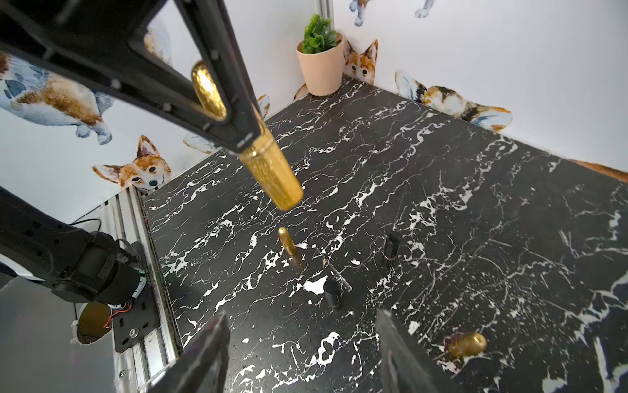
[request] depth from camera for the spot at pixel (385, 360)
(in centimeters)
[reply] 8.4 centimeters
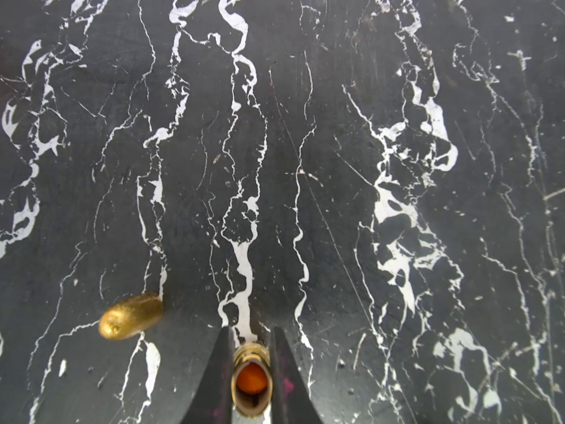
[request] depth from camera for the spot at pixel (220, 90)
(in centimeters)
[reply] 16.8 centimeters
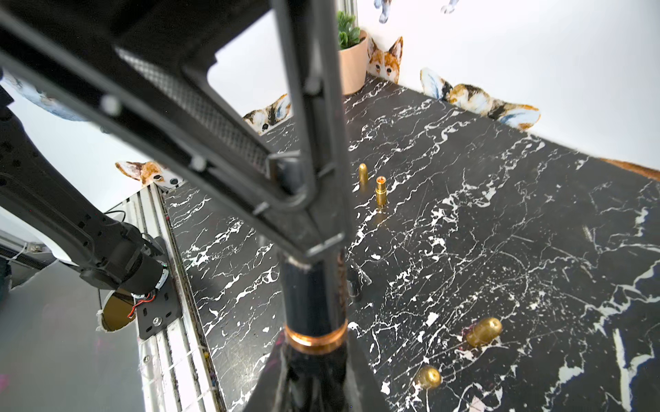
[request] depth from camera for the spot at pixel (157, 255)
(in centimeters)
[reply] 47.2 centimeters
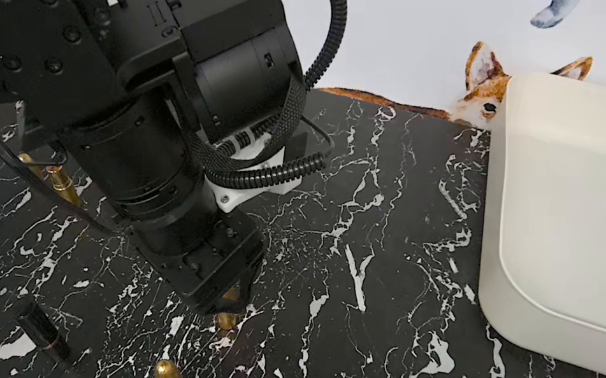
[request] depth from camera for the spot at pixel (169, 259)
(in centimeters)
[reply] 26.7 centimeters
